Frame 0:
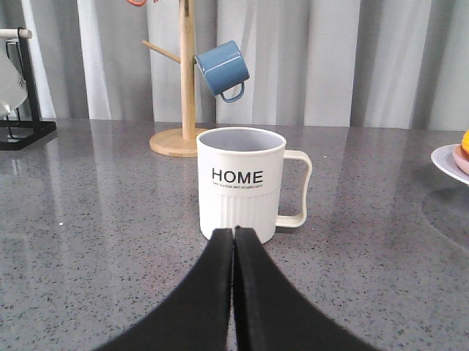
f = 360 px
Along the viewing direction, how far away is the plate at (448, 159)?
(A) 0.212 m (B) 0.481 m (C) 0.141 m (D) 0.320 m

(B)

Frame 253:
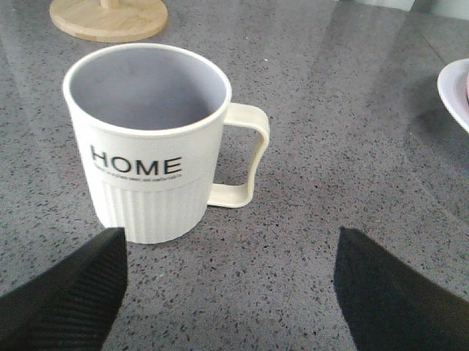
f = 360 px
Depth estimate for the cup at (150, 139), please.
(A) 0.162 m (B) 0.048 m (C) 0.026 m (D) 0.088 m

(A)

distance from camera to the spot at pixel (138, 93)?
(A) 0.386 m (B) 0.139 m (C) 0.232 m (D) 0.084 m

(C)

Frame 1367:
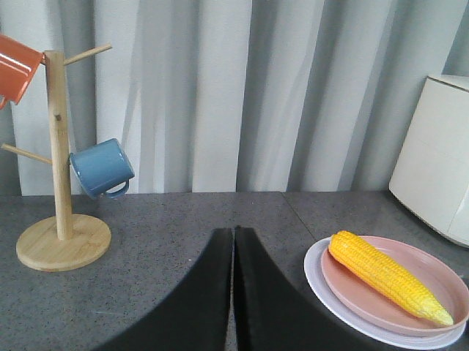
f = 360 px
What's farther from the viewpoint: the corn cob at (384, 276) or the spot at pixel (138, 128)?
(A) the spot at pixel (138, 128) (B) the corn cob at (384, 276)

(A)

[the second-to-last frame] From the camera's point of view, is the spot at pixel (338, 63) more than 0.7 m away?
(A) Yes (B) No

(B)

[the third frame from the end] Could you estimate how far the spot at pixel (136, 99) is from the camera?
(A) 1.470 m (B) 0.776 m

(B)

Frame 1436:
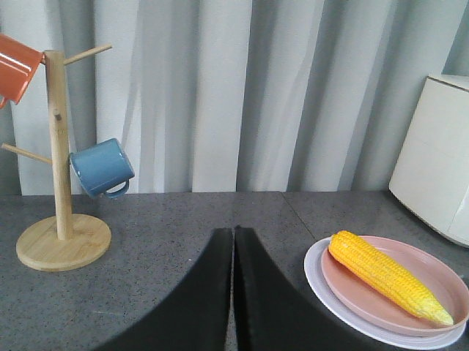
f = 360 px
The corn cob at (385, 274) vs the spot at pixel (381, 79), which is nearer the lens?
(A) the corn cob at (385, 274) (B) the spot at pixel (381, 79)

(A)

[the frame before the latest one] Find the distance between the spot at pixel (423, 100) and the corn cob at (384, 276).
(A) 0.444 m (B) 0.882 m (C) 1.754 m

(A)

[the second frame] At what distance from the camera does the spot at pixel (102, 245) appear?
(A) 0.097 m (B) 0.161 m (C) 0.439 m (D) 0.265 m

(A)

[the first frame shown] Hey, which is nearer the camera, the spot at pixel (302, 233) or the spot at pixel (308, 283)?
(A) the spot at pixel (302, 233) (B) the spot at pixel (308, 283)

(B)

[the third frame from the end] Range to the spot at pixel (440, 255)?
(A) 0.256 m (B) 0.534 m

(A)

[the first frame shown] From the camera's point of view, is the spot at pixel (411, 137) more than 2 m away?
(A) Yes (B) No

(B)

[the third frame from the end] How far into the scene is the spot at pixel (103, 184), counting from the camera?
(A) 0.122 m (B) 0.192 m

(B)

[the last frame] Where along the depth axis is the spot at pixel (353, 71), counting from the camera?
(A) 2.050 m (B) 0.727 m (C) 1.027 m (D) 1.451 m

(B)

